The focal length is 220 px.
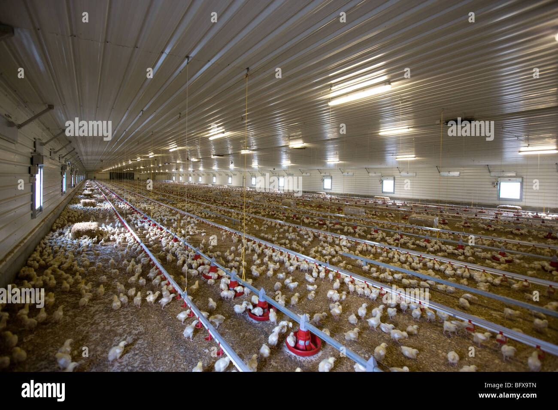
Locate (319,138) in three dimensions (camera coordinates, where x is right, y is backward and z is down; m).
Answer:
(2.12, -11.38, -3.43)

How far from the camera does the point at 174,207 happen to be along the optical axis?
15125 millimetres

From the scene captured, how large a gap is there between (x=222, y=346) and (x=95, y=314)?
2376mm

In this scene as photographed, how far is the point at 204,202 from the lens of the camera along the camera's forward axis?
18.2 metres

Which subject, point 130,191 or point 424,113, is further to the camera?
point 130,191

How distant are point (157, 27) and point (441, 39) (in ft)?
14.4

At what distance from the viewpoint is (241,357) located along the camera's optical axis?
2.59 m

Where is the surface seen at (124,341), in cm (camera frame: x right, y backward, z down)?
(-196, -278, 172)

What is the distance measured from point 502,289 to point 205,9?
7.31 m

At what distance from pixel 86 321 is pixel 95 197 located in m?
21.8

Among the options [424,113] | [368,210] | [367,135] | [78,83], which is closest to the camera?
[78,83]

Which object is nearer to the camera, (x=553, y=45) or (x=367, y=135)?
(x=553, y=45)

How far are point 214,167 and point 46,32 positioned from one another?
26562mm

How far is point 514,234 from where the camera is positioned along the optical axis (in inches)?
385

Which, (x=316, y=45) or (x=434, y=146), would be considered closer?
(x=316, y=45)

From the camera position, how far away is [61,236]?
7402 millimetres

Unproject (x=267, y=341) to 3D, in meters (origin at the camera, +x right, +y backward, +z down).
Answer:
(-0.15, -2.89, 1.80)

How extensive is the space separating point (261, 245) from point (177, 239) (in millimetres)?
3080

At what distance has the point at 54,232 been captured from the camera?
8.05 m

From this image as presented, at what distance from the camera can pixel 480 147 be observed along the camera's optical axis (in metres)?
11.6

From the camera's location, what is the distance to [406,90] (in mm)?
5414

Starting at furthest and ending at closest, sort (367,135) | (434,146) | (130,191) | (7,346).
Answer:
1. (130,191)
2. (434,146)
3. (367,135)
4. (7,346)

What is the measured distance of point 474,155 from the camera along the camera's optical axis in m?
14.2
